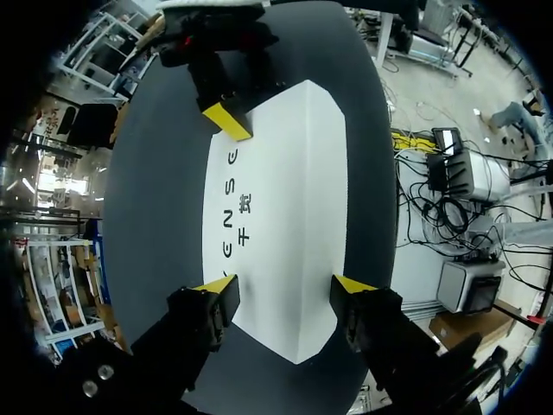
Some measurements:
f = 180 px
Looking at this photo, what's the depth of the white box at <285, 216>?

0.108 metres

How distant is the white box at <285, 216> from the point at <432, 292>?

1.070 metres

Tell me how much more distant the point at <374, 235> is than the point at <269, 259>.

0.070 metres

